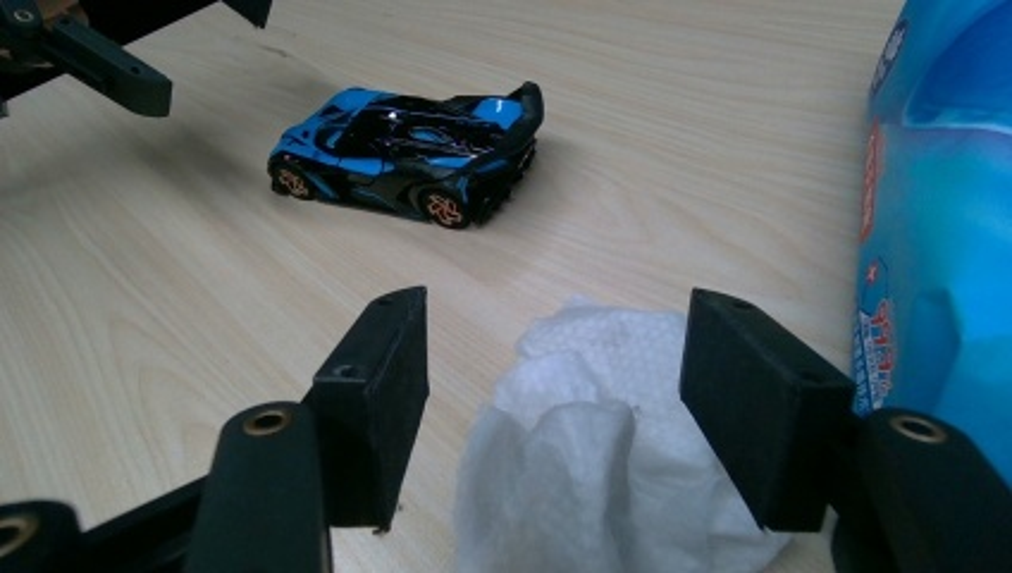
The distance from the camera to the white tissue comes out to 9.4 cm.
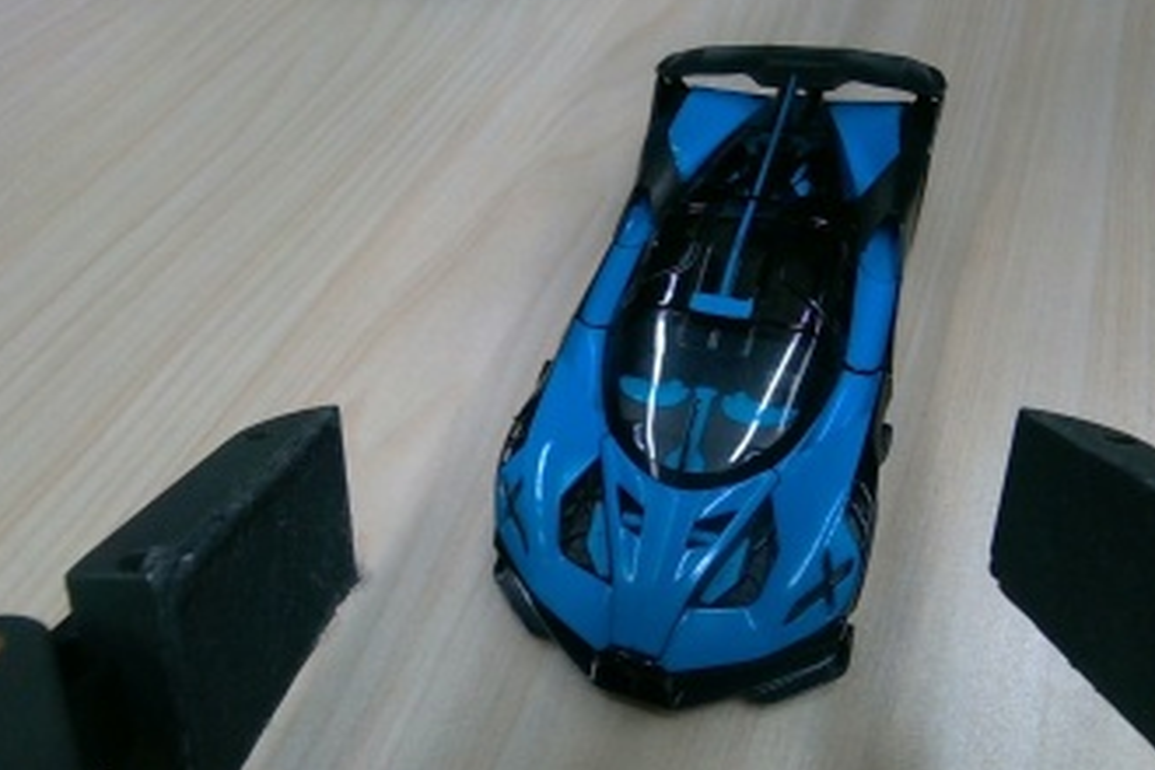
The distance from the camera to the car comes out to 13.8 cm.
